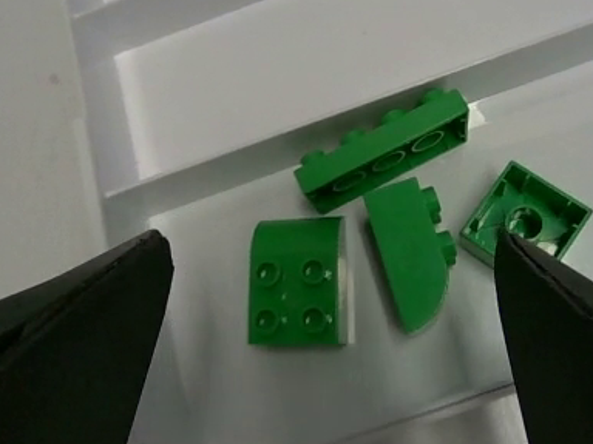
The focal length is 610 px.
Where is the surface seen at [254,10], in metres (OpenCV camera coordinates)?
(-0.019, -0.094, 0.265)

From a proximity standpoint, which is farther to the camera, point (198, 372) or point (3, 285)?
point (3, 285)

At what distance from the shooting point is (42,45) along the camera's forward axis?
0.292 metres

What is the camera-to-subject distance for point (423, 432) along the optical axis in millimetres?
214

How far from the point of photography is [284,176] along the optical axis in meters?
0.243

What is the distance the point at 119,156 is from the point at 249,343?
0.094 m

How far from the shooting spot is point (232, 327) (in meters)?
0.235

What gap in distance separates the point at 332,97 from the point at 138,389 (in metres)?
0.149

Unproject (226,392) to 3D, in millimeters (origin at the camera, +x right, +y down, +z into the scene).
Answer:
(-25, 62, 230)

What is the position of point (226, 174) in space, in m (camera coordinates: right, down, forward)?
(-0.026, -0.018, 0.234)

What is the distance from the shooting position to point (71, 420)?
106mm

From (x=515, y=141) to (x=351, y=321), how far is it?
3.64 inches

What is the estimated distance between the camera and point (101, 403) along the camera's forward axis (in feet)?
0.385

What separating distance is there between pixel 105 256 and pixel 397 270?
96mm

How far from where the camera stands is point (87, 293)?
109 millimetres

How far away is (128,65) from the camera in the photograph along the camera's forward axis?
0.273 m

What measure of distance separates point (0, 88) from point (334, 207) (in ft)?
0.569

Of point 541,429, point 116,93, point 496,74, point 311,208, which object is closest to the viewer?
point 541,429

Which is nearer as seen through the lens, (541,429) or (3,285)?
(541,429)

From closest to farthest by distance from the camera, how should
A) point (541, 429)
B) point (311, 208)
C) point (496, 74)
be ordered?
point (541, 429)
point (496, 74)
point (311, 208)

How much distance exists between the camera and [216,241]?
0.243 metres

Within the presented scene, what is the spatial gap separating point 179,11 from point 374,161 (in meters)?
0.116

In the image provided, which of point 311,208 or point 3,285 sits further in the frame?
point 3,285
